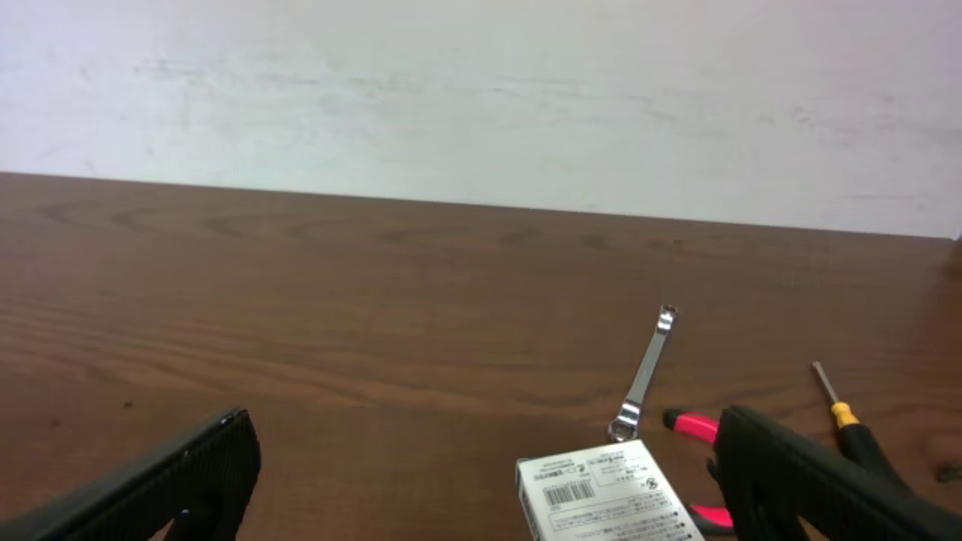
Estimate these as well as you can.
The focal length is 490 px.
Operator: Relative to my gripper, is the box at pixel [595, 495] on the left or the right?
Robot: right
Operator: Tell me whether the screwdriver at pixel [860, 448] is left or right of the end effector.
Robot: right
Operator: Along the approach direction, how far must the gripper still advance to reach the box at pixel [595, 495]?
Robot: 108 mm
